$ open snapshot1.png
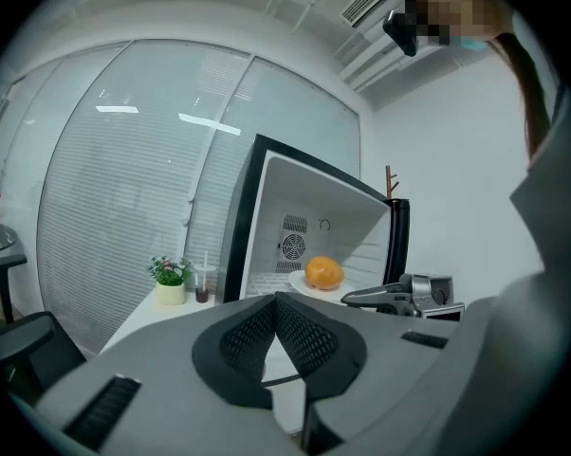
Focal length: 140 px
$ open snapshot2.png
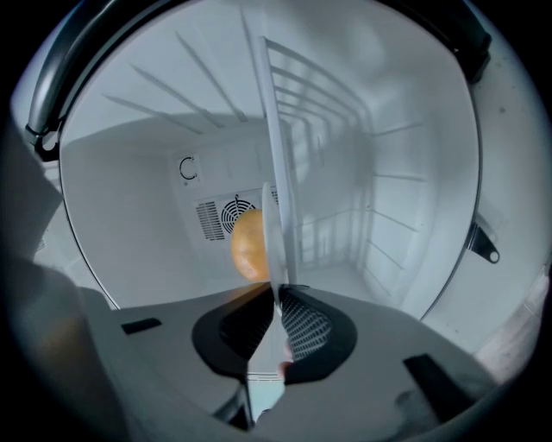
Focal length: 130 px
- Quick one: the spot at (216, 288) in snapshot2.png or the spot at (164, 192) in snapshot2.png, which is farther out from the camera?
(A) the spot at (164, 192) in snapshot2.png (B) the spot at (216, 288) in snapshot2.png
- B
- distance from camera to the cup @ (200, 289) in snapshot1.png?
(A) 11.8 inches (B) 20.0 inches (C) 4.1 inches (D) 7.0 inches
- B
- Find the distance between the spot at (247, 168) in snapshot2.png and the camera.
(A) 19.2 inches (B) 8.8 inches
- B
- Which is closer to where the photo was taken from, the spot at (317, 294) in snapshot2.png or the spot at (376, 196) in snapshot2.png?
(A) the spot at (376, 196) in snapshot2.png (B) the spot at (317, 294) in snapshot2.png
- B
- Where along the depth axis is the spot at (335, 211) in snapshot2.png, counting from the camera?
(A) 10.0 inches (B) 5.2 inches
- A
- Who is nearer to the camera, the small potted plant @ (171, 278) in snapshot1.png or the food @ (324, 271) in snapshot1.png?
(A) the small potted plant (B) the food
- B
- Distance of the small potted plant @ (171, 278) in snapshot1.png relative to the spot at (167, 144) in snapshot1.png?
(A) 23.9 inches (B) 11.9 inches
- A
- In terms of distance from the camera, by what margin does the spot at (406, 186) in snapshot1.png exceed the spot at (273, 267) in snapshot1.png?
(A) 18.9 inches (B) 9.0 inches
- A
